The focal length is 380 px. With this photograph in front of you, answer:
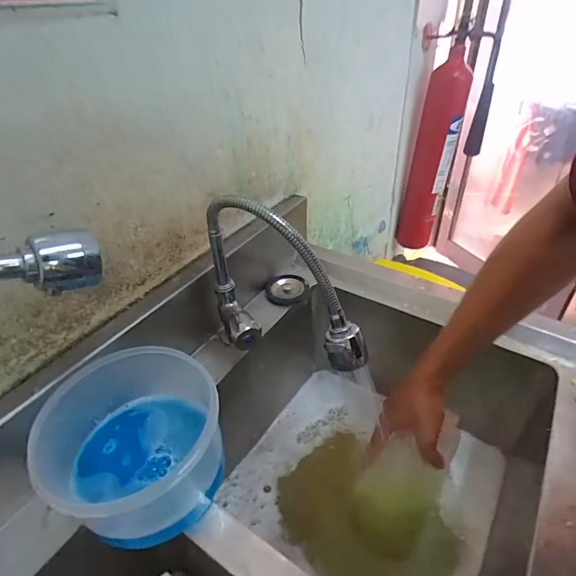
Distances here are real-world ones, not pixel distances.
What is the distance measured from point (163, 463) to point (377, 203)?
3.125 feet

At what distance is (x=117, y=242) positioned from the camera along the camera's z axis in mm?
451

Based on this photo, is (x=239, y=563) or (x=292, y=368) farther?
(x=292, y=368)

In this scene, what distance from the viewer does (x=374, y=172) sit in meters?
1.083

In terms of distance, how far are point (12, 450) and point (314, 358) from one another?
22.18 inches

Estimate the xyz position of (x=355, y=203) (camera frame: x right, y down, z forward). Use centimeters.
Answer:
(18.3, -22.8, 103.0)

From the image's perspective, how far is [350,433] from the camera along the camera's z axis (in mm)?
735

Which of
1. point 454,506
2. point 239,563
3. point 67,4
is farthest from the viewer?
point 454,506

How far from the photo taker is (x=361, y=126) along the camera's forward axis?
0.958m

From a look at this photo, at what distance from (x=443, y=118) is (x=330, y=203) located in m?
0.532

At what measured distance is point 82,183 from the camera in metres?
0.399

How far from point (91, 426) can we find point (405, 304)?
0.501 meters

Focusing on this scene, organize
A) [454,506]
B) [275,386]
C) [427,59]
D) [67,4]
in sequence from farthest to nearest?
[427,59] > [275,386] > [454,506] > [67,4]

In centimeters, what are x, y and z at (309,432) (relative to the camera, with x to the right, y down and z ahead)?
(4.2, 28.2, 74.0)

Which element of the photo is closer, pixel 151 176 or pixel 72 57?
pixel 72 57

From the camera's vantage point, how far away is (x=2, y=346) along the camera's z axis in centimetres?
38.1

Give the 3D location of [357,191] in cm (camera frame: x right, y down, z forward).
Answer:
(18.4, -25.8, 101.3)

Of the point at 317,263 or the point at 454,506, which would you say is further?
the point at 454,506

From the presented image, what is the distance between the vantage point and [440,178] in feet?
3.823

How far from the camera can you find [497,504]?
1.975ft

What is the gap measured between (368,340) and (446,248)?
5.483ft

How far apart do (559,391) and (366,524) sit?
0.316 m

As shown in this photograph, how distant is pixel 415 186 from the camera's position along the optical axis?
1.279 m
